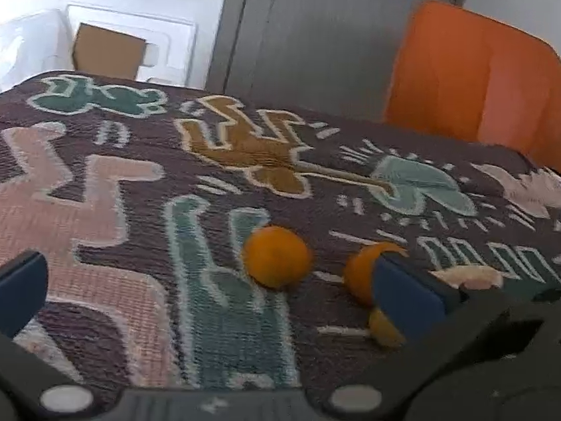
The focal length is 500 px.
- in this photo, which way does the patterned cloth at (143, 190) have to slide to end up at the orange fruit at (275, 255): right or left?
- Right
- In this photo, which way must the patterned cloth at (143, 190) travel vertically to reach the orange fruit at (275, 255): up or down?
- Down
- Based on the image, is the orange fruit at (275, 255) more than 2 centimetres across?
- Yes
